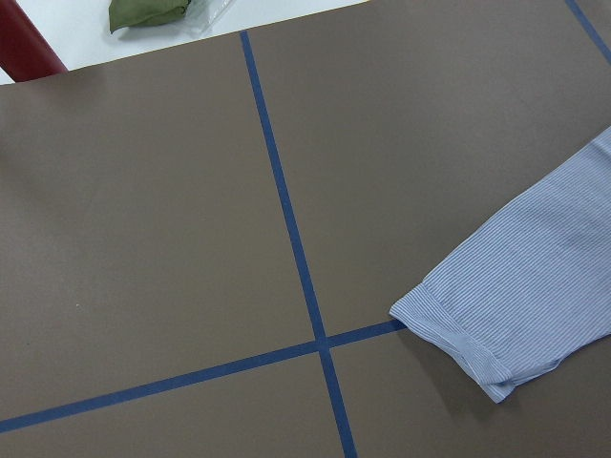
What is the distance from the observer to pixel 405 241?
17.06 inches

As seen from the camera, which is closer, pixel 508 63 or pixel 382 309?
pixel 382 309

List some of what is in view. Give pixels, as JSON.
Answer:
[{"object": "green cloth", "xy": [148, 12]}]

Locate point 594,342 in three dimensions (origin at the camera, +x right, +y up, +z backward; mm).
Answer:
(251, -96, -385)

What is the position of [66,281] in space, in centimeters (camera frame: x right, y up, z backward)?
(-23.8, -5.0, -44.0)

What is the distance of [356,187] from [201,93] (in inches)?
8.66

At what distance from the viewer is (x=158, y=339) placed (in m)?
0.412

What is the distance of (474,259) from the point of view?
42.0 centimetres

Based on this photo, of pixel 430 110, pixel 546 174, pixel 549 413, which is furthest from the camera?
pixel 430 110

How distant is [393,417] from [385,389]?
23mm

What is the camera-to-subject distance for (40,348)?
41.6cm

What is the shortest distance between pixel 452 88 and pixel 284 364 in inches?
13.92

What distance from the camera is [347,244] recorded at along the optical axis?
1.430ft

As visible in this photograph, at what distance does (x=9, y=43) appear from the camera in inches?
19.73

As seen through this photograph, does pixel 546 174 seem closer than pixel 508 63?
Yes

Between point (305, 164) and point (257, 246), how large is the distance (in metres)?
0.105

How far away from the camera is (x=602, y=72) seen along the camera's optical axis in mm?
497

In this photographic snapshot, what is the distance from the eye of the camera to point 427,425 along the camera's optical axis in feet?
1.209
